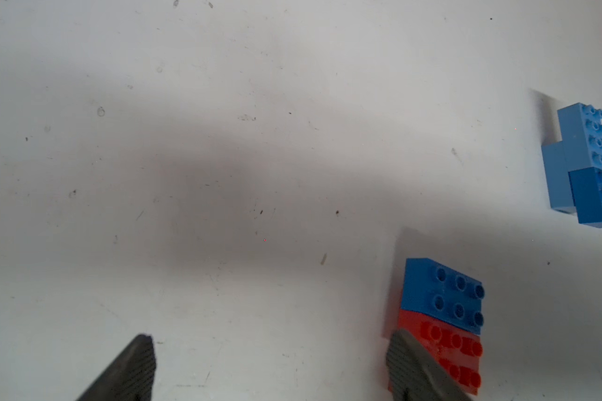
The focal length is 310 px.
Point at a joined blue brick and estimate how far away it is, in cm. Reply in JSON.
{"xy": [585, 146], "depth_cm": 30.2}
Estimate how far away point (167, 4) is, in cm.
22.6
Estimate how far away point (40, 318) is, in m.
0.159
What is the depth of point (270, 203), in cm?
21.6
